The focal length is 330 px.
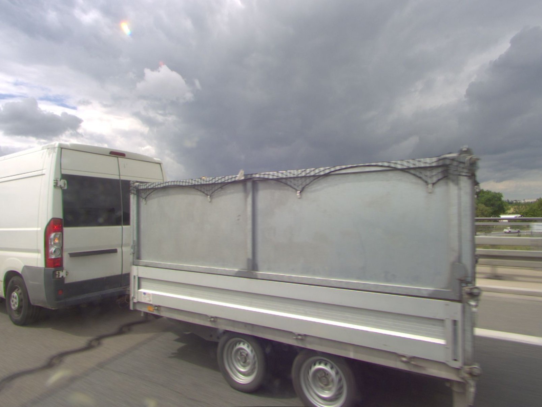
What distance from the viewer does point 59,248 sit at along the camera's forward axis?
396cm

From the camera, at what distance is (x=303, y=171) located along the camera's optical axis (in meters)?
2.40

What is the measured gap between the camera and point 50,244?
4.08 metres

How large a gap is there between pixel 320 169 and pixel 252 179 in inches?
22.4

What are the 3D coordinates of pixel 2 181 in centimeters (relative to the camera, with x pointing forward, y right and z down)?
(497, -401, -31)

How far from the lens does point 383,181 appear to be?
2148 millimetres

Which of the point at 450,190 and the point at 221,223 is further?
the point at 221,223

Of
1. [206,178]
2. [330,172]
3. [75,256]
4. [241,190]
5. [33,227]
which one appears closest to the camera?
[330,172]

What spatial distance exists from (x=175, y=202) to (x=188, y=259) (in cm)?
52

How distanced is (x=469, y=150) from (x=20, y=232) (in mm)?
5253

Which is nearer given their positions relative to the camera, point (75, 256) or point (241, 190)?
point (241, 190)

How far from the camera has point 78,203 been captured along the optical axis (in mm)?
3848

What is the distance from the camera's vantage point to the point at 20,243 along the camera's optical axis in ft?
14.7

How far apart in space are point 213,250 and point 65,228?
2.17m

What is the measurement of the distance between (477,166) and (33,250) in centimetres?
494

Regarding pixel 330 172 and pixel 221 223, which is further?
pixel 221 223

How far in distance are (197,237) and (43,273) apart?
8.25 feet

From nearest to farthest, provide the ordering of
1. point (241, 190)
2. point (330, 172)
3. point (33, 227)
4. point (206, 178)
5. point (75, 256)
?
point (330, 172) < point (241, 190) < point (206, 178) < point (75, 256) < point (33, 227)

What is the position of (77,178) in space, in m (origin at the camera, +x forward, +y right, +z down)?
(3.88, -2.25, -0.27)

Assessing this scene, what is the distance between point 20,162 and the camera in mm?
4778

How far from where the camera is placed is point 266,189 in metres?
2.59

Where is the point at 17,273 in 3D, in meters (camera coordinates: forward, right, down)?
(4.53, -3.48, 0.92)

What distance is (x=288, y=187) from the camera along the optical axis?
2.50 meters
